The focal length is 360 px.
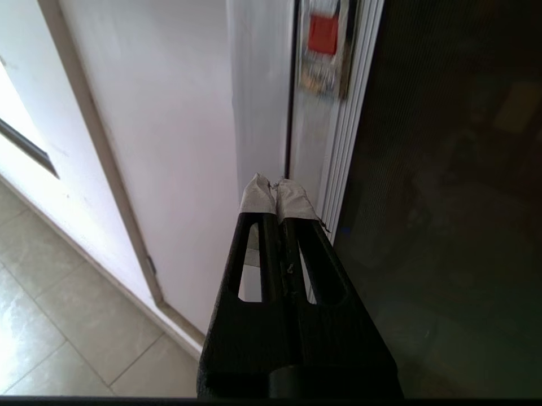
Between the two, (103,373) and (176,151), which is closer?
(176,151)

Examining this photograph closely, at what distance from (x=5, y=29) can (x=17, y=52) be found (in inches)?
1.76

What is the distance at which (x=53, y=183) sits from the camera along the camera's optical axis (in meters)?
1.14

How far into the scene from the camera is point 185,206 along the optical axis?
703 mm

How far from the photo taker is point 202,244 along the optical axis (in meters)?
0.76

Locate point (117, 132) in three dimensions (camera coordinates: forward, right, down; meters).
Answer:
(0.690, -0.301, -0.138)

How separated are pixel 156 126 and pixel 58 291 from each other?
4.115 feet

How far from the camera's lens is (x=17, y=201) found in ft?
5.41

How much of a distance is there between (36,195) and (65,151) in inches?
26.33

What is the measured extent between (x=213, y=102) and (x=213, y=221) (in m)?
0.25

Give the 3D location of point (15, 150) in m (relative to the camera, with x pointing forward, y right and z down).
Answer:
(1.241, -0.924, -0.190)

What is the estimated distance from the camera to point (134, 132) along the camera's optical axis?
0.65 metres

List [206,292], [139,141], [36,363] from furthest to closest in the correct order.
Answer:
[36,363]
[206,292]
[139,141]

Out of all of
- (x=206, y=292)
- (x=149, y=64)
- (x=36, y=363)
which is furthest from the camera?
(x=36, y=363)

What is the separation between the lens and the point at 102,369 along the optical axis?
1.35m

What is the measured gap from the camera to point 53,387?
4.148ft

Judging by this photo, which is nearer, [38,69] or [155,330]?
[38,69]

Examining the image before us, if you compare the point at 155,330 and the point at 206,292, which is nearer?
the point at 206,292

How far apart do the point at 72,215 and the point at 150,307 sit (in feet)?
1.45

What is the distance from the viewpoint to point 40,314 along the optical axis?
1.41 m

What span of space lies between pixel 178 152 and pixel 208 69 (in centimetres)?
18.8

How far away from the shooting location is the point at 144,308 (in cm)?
135.2

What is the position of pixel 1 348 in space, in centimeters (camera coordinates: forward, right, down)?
(130.7, -103.3, 55.9)
